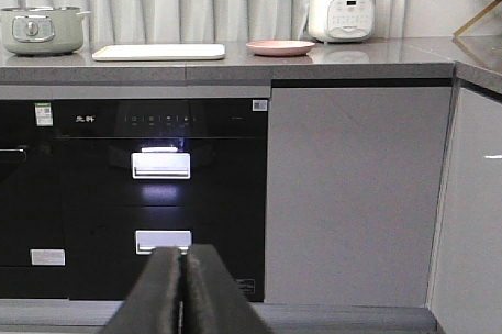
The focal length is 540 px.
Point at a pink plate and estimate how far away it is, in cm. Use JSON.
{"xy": [278, 48], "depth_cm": 150.0}
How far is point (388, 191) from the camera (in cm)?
148.9
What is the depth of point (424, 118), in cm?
141.9
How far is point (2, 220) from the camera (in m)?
1.584
